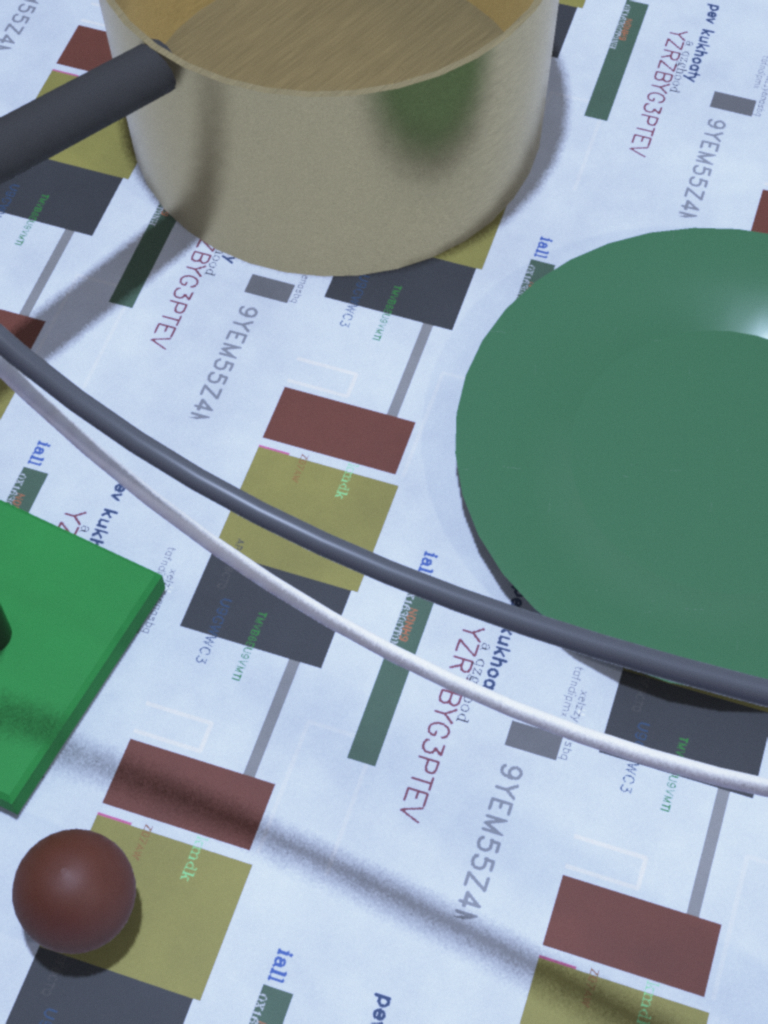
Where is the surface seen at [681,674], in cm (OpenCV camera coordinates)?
(7.1, 3.9, 41.6)

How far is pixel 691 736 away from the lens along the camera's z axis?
2.155 ft

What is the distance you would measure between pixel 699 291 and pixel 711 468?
87 millimetres

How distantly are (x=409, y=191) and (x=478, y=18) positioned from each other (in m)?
0.161

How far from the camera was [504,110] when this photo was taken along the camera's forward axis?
723mm

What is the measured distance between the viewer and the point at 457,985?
61.0 centimetres

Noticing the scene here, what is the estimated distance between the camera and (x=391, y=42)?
2.743 feet

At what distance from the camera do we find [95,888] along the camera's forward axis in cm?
58.9

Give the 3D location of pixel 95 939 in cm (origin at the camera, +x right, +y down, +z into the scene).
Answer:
(-9.9, 14.7, 59.4)

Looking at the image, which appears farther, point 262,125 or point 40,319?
point 40,319

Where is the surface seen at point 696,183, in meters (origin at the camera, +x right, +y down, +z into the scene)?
(0.143, -0.151, 0.794)

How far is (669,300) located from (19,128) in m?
0.284

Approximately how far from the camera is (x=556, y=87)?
0.825m

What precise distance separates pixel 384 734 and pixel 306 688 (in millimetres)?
36

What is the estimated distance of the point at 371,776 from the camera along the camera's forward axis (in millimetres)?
650

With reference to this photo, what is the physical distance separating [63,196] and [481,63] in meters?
0.219

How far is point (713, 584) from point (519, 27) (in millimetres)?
234

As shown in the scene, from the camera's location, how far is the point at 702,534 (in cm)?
69.6

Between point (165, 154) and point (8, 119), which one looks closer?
point (8, 119)

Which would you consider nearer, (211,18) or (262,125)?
(262,125)

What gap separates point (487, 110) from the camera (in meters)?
0.712

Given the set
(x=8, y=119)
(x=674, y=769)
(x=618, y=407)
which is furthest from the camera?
(x=618, y=407)

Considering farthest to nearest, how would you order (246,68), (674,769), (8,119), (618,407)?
(246,68) → (618,407) → (8,119) → (674,769)
